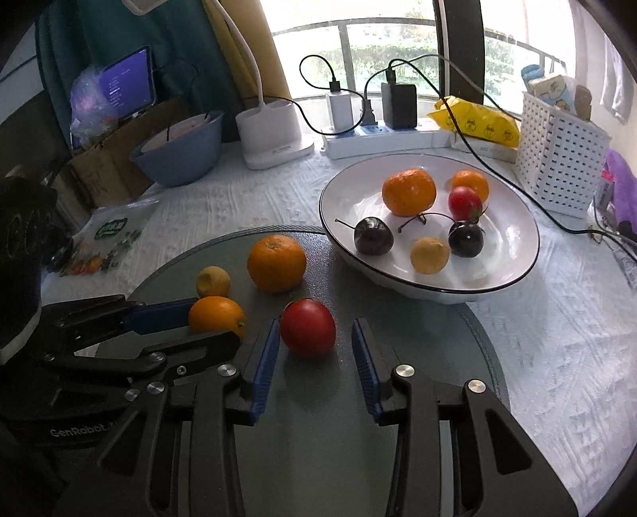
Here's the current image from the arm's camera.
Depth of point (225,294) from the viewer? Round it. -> 16 centimeters, roughly.
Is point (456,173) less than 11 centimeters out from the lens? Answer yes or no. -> No.
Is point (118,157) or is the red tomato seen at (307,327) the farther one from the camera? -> That would be point (118,157).
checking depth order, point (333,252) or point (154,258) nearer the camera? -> It looks like point (333,252) is nearer.
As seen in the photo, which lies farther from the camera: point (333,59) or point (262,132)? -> It would be point (333,59).
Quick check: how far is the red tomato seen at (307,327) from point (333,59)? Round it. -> My estimate is 187 centimeters.
